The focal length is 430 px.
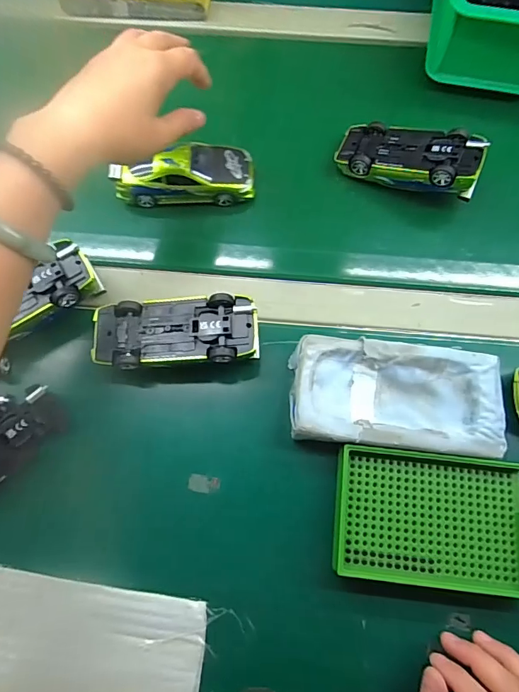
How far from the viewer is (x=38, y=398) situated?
349mm

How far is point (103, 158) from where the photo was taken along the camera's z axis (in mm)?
279

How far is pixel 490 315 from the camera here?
15.17 inches

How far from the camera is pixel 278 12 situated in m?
0.49

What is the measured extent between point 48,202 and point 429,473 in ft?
1.08

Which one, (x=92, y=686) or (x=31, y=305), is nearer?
(x=92, y=686)

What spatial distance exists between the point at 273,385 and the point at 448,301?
175 millimetres

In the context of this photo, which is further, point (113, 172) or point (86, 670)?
point (113, 172)

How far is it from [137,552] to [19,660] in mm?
100

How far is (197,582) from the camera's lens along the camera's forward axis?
335mm

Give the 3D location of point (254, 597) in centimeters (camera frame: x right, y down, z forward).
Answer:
(-0.4, 18.8, 32.4)

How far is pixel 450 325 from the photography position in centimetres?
38.5

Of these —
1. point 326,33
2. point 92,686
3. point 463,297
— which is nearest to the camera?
point 92,686

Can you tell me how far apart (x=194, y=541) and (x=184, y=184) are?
12.25 inches

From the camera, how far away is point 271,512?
1.128ft

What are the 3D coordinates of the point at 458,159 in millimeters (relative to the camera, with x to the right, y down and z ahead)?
(177, -166, 384)

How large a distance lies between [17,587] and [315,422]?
252 millimetres

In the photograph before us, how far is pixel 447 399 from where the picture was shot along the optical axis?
0.34 meters

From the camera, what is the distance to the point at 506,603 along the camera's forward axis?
0.32 metres

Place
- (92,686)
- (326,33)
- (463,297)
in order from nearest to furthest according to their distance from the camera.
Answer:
(92,686) < (463,297) < (326,33)

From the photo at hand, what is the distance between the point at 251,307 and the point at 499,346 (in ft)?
0.70

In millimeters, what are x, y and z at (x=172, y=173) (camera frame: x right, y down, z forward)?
(-79, -158, 394)
